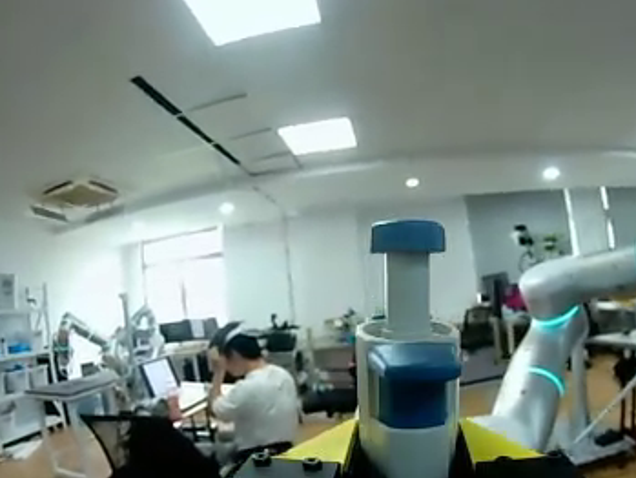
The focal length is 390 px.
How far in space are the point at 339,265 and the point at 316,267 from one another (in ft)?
1.089

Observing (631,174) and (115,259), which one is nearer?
(631,174)

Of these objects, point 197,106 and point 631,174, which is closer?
point 197,106

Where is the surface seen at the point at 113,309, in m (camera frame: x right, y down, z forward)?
(-3.275, 0.983, 5.441)

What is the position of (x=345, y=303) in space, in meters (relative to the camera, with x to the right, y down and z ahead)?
(0.364, 0.875, 5.193)

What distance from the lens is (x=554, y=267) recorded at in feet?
1.960

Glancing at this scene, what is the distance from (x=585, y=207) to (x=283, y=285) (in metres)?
4.751

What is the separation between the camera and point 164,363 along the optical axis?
88.89 inches

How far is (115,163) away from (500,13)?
3.225 meters

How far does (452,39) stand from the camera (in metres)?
1.986

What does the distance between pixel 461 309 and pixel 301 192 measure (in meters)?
2.734

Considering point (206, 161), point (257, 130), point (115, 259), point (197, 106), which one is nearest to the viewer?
point (197, 106)

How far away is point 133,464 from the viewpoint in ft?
3.745

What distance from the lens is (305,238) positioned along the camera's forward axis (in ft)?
17.899

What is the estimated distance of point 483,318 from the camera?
4.567m

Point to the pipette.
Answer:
[405, 426]

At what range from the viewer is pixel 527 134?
11.117 feet

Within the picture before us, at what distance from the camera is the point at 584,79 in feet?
7.328
